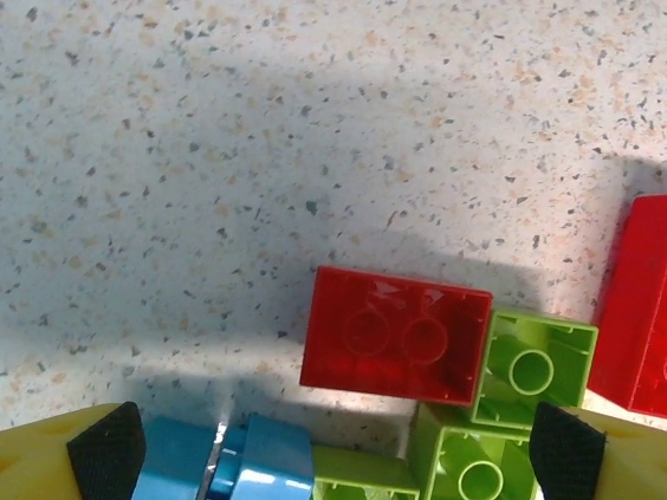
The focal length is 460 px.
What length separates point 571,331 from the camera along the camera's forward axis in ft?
0.427

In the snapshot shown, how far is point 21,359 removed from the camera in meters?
0.133

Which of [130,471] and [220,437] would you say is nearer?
[130,471]

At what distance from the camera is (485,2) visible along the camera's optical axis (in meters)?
0.143

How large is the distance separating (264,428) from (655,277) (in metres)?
0.122

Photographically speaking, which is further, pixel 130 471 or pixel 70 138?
pixel 70 138

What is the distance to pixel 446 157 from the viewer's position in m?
0.144

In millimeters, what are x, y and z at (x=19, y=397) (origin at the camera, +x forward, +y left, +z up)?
(134, 93, -44)

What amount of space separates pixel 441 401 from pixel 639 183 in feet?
0.325

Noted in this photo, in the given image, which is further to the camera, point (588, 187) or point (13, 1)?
point (588, 187)

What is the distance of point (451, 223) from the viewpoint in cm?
14.5

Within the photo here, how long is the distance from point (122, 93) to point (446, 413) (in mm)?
131

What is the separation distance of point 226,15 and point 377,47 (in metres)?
0.046

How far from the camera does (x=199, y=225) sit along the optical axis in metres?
0.137

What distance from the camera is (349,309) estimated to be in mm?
122

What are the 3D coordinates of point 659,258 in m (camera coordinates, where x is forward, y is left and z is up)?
(0.133, -0.095, -0.002)

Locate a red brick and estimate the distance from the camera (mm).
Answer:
(396,332), 124 mm

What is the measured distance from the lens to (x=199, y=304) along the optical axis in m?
0.138
